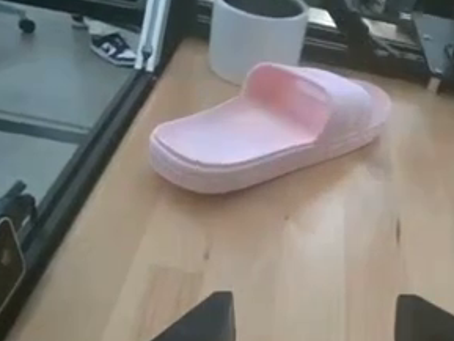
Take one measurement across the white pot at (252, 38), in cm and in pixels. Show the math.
Actual size ~ 9.4 cm
Edge pixels: (211, 32), (302, 39)
Size in the image = sqrt((302 - 211)**2 + (39 - 32)**2) = 91 px
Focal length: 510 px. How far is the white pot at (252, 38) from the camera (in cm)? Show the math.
Depth = focal length * actual size / size in the image = 510 * 9.4 / 91 = 52.7 cm
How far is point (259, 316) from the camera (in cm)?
31.9
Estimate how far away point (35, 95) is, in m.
2.032
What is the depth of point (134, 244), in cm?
34.6
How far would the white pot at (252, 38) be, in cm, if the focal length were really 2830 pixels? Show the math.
Depth = focal length * actual size / size in the image = 2830 * 9.4 / 91 = 292.3 cm
